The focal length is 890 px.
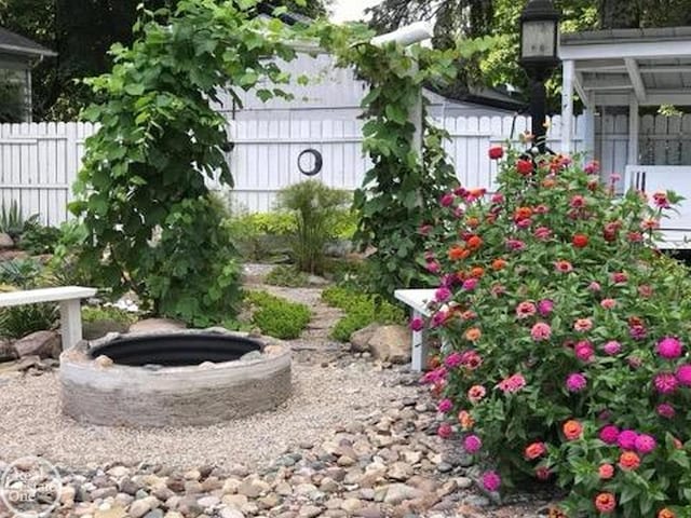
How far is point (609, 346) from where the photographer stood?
284 centimetres

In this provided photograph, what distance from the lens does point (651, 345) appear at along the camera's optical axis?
2.87m

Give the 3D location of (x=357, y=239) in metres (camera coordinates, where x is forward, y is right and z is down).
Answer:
(6.18, 0.09, -0.14)

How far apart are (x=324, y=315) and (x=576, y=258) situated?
12.4ft

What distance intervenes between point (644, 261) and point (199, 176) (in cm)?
309

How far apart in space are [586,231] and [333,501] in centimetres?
167

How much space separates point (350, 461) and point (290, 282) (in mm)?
5396

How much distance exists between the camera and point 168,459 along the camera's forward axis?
3.70 metres

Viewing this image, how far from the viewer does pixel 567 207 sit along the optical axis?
4.07 m

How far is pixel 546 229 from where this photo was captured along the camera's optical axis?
3881 mm

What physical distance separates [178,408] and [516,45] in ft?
56.9

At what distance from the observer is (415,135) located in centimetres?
598

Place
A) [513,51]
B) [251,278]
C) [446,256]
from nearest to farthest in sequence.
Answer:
[446,256]
[251,278]
[513,51]

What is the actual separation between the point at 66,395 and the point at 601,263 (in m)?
2.55

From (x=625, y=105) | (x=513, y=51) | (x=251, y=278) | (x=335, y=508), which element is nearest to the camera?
(x=335, y=508)

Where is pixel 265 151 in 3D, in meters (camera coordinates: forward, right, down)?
(11.86, -1.07, -1.43)

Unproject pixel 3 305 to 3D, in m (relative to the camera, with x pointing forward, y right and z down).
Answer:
(5.46, -2.09, 0.29)

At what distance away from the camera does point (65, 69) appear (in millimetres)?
20438

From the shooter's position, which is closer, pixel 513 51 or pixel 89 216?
pixel 89 216

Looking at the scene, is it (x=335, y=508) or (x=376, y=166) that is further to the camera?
(x=376, y=166)

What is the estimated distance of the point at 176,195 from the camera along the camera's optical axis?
5.91 meters

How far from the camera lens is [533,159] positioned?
16.3 feet

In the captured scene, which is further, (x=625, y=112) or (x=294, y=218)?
(x=625, y=112)
